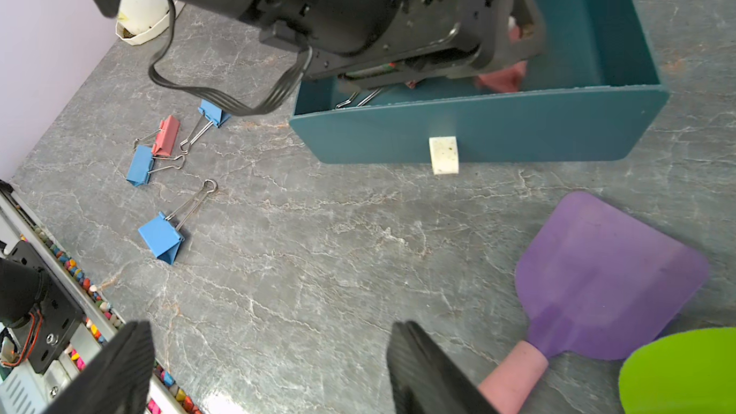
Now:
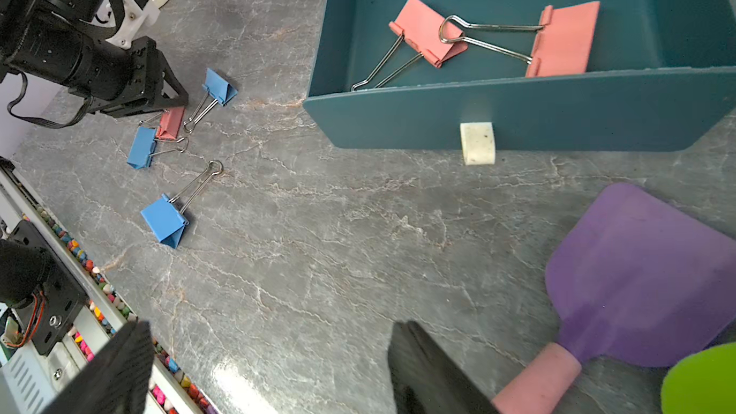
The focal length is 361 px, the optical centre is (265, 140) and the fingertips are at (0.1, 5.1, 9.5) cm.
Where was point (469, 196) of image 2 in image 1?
[446, 208]
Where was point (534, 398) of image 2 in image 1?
[506, 393]
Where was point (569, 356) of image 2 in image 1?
[537, 352]
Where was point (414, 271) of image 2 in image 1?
[397, 279]
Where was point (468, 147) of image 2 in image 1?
[435, 158]
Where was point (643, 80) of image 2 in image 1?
[574, 97]
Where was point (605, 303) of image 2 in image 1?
[568, 303]
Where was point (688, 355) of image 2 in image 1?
[640, 347]
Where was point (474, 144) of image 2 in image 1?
[440, 156]
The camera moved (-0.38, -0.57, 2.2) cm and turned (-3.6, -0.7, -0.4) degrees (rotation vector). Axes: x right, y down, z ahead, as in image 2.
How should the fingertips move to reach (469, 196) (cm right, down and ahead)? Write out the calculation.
In image 1: (446, 208)
Lens distortion: small
Corrected for the turn = (446, 208) rotated by (3.6, 0.7, 0.4) degrees = (449, 186)
Disparity in x = 449 - 469 = -20 px
Pixels from centre = 449 - 265 = 184 px
Depth = (focal length * move right - pixels from centre * move ahead) / disparity = (361 * (-0.38) - 184 * 2.2) / (-20) = (-137.18 - 404.8) / (-20) = -541.98 / (-20) = 27.1 cm
Right of the camera ≈ 15.3 cm
Down from the camera ≈ 4.0 cm
Offset = (right, down, depth) - fingertips = (15.3, 4.0, 27.1) - (0.1, 5.1, 9.5) = (15.2, -1.1, 17.6) cm
Between the fingers? no
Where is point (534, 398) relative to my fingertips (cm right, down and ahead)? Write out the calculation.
In image 1: (506, 393)
Lens distortion: small
Corrected for the turn = (506, 393) rotated by (3.6, 0.7, 0.4) degrees = (501, 364)
Disparity in y = 364 - 398 = -34 px
Pixels from centre = 364 - 140 = 224 px
Depth = (focal length * move down - pixels from centre * move ahead) / disparity = (361 * (-0.57) - 224 * 2.2) / (-34) = (-205.77 - 492.8) / (-34) = -698.57 / (-34) = 20.5 cm
Right of the camera ≈ 15.2 cm
Down from the camera ≈ 13.7 cm
Offset = (right, down, depth) - fingertips = (15.2, 13.7, 20.5) - (0.1, 5.1, 9.5) = (15.1, 8.6, 11.0) cm
Between the fingers? no
